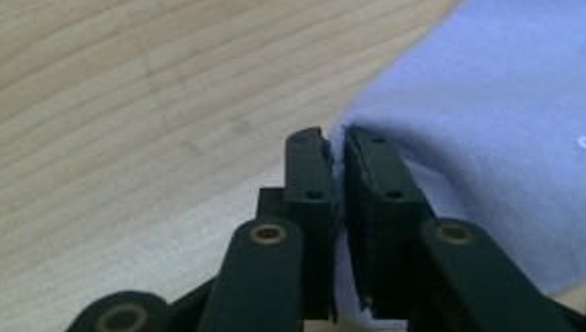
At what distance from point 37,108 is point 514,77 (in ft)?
0.466

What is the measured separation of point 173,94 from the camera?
13.8 cm

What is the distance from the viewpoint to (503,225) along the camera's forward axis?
0.100m

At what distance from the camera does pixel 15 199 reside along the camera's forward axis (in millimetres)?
130

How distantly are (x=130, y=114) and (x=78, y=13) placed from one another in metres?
0.044

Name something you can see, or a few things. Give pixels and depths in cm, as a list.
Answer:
- sock (550,100): 10.9 cm

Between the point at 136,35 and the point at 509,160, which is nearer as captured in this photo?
the point at 509,160

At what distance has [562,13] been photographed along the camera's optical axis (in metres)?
0.127

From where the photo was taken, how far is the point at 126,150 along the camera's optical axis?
0.133m

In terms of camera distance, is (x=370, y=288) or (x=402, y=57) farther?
(x=402, y=57)

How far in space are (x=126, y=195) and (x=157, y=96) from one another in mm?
32

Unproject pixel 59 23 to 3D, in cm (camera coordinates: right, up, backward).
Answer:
(-8.0, 4.9, -14.6)

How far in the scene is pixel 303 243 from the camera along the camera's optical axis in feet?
0.231

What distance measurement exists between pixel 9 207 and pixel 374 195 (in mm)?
111

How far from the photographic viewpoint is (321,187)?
81 millimetres

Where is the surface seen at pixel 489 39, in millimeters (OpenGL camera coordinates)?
(57, 37, -126)

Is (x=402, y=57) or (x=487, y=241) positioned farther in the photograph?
(x=402, y=57)

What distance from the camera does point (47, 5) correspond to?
0.148m
